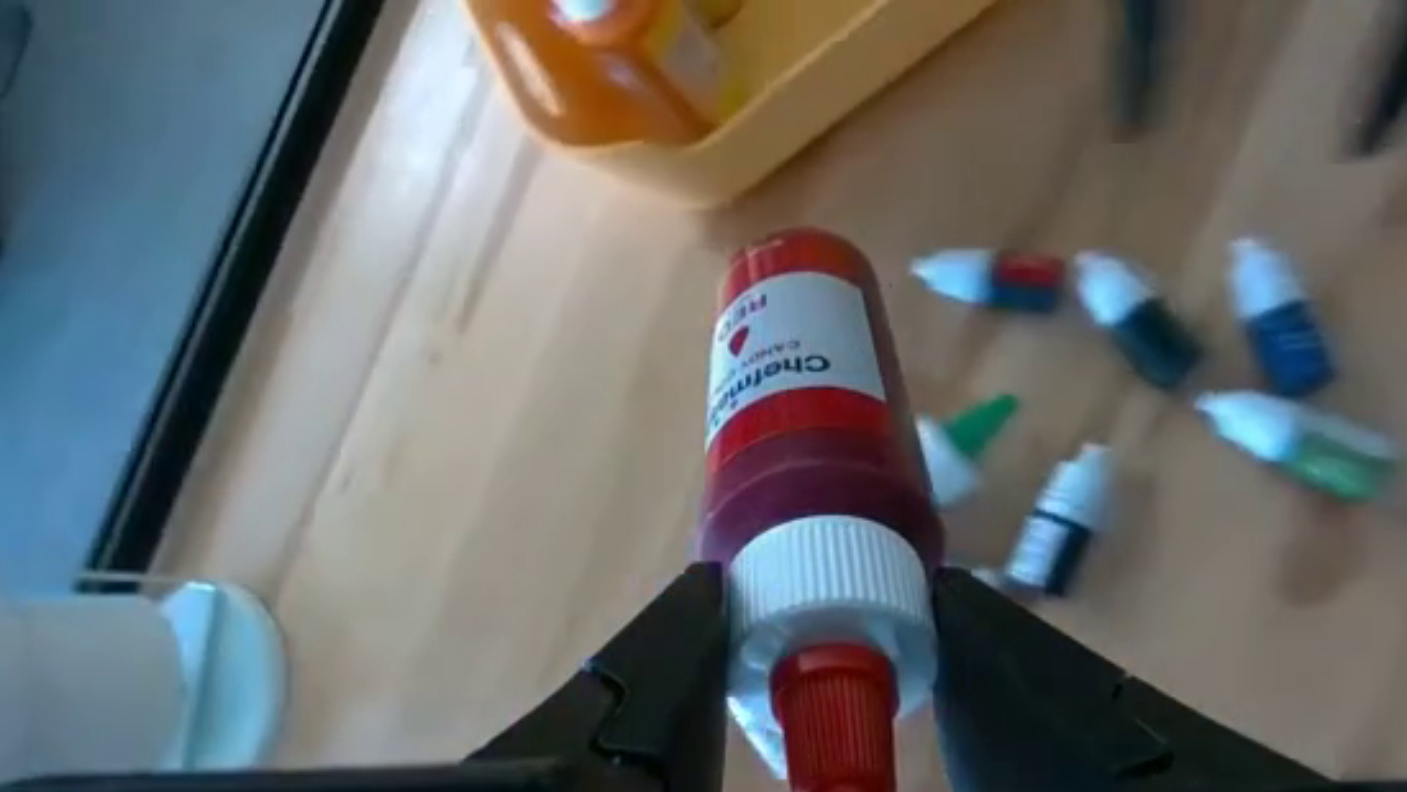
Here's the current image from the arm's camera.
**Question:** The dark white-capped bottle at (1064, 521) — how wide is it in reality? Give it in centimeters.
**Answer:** 1.8 cm

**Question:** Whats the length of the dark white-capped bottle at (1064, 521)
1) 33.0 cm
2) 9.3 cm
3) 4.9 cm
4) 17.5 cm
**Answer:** 3

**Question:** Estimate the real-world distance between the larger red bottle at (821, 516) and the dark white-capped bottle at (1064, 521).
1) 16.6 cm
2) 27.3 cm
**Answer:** 1

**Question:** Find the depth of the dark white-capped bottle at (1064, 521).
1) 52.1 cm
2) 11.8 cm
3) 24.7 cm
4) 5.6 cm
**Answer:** 3

